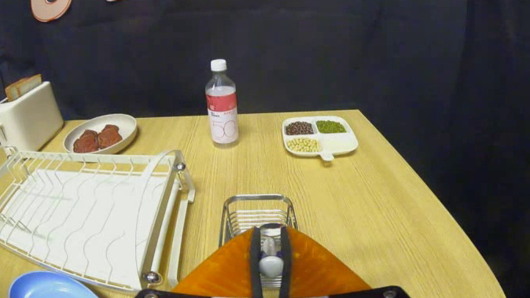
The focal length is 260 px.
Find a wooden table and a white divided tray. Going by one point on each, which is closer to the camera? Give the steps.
Wooden table: at (387, 216), depth ≈ 32.4 cm
White divided tray: at (321, 136), depth ≈ 51.7 cm
Depths: 32.4 < 51.7
Answer: wooden table
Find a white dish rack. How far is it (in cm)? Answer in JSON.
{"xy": [80, 216], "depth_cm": 29.3}
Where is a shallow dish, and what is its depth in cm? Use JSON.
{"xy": [101, 134], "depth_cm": 52.3}
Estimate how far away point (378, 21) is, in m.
0.627
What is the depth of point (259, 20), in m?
0.615
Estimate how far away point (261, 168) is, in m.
0.453
